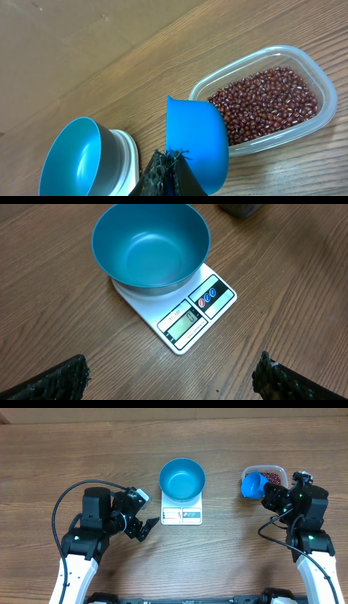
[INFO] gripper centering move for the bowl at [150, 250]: left 4.5 cm; up 1.6 cm
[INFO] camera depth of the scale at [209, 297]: 30.7 cm
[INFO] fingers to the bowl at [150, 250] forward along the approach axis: 25.8 cm
